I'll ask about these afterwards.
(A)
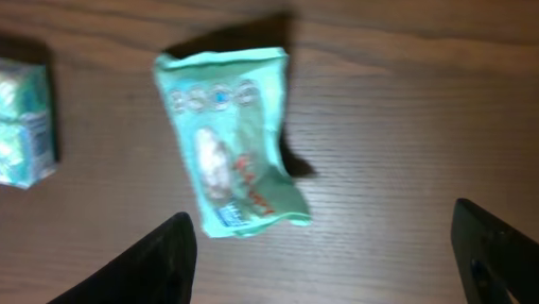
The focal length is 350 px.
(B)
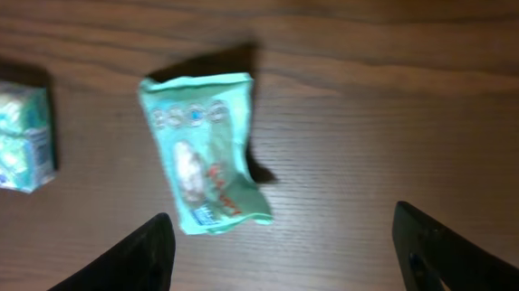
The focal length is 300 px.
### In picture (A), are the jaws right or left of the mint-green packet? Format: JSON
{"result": "right"}

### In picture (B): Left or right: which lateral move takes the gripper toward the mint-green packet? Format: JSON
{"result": "left"}

